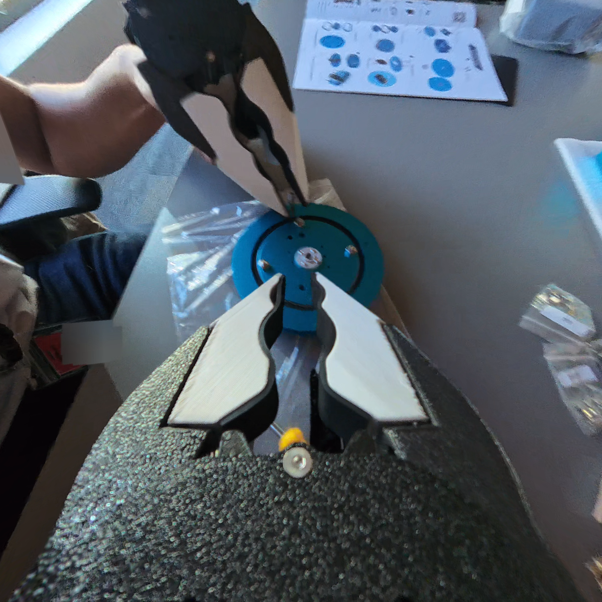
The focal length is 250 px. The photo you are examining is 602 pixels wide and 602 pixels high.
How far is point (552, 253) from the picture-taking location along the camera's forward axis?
0.241m

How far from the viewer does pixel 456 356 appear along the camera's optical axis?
199mm

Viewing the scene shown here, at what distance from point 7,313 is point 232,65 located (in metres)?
0.360

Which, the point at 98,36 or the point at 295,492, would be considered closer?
the point at 295,492

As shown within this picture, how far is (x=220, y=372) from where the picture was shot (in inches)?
2.99

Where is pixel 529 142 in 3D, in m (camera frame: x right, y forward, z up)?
(0.280, 0.309, 0.193)

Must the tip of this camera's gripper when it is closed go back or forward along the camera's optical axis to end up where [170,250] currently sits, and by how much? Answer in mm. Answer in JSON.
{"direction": "forward", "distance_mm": 82}

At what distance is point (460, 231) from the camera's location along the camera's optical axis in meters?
0.250

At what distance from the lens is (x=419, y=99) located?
34.3 centimetres

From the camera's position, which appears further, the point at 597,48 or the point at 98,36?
the point at 98,36

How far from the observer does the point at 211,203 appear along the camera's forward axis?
0.259 m

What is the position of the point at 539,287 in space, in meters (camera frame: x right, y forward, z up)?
(0.213, 0.225, 0.012)

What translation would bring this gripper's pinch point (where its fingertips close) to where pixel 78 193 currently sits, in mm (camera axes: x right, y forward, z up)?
(-366, 265, 162)

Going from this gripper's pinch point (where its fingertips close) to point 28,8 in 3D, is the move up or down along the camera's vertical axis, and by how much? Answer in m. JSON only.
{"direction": "up", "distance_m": 1.555}

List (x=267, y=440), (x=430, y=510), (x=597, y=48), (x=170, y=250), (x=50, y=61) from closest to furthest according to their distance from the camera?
(x=430, y=510) < (x=267, y=440) < (x=170, y=250) < (x=597, y=48) < (x=50, y=61)

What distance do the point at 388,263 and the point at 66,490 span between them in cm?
28.5

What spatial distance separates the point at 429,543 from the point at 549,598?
17mm

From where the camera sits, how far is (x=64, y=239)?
18.97 inches

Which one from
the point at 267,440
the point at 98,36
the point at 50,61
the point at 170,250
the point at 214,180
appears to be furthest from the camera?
the point at 98,36

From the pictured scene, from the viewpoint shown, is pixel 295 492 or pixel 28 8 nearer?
pixel 295 492

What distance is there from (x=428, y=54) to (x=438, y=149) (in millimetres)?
214

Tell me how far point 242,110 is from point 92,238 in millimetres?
411

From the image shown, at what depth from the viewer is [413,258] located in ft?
0.775

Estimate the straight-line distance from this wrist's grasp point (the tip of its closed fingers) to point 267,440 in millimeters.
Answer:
113

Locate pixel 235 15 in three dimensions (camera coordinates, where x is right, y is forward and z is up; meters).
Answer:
(-0.043, 0.167, 0.189)

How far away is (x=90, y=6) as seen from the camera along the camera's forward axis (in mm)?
1470

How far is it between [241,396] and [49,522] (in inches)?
7.52
